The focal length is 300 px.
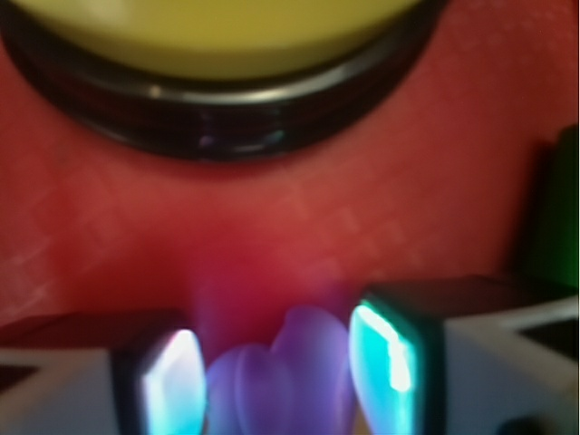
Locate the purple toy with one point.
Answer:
(272,380)

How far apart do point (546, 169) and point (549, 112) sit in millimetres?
18

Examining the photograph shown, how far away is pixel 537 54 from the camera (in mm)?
80

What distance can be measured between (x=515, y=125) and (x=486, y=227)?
0.031 meters

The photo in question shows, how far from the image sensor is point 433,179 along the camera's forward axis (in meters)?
0.075

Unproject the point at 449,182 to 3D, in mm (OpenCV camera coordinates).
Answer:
(45, -10, 76)

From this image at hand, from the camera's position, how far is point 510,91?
0.258 ft

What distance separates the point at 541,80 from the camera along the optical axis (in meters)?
0.080

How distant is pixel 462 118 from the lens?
0.076 m

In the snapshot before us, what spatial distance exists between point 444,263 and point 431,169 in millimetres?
25

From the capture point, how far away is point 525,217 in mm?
81

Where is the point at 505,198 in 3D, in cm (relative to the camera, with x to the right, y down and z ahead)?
(6.4, -0.6, 7.9)

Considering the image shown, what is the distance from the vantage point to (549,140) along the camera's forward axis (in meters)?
0.081

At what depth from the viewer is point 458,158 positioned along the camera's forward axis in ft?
0.251
